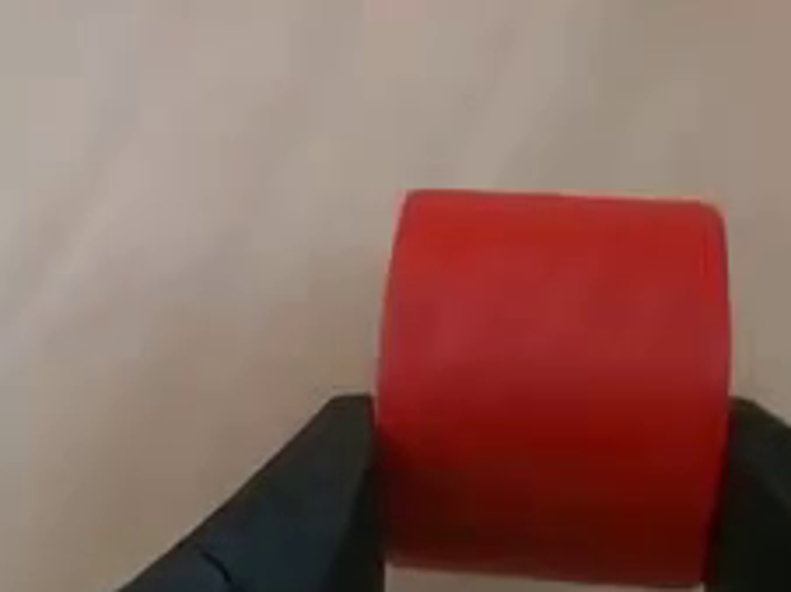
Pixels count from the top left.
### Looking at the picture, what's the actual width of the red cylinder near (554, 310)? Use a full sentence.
Side to side, the width of the red cylinder near (554, 310) is about 0.028 m.

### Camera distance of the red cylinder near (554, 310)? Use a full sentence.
In this image, the depth of the red cylinder near (554, 310) is roughly 0.093 m.

